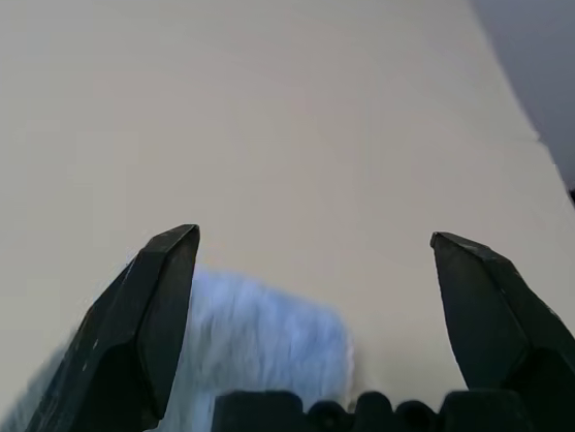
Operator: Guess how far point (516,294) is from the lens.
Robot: about 0.089m
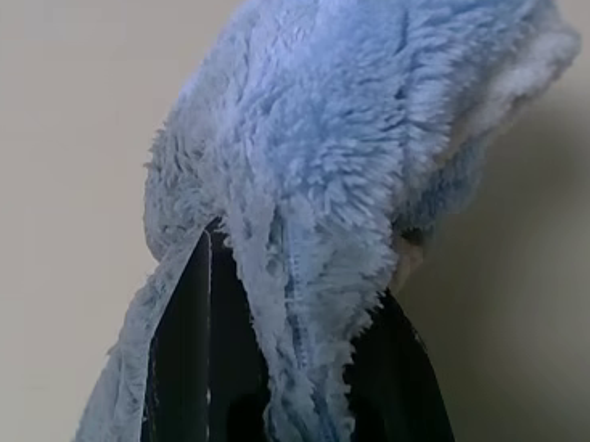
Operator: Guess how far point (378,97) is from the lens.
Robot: about 0.089m
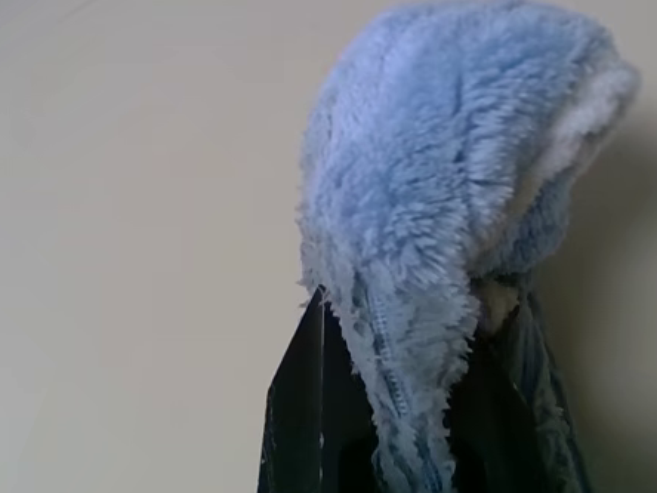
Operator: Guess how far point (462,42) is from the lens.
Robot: about 0.096m
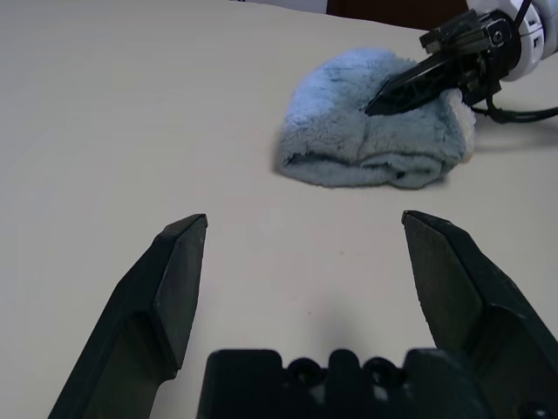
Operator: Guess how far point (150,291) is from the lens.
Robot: about 0.084m
